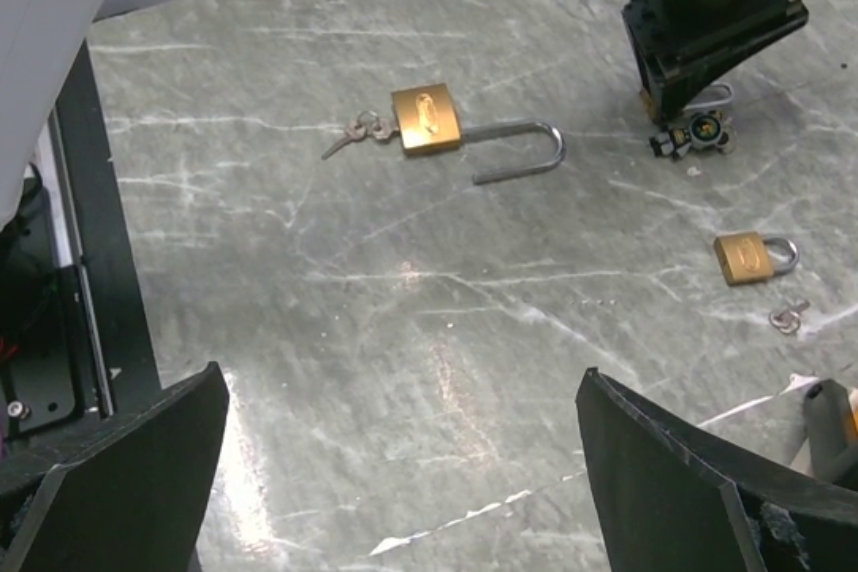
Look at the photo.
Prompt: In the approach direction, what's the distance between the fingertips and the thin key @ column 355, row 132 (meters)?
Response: 0.352 m

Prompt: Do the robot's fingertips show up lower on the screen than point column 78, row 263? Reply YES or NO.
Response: YES

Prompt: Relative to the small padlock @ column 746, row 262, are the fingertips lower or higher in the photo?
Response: Lower

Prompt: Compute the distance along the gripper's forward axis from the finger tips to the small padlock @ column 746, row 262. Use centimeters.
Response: 23.5 cm

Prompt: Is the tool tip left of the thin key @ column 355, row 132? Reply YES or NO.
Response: NO

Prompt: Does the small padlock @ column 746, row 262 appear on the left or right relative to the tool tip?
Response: Right

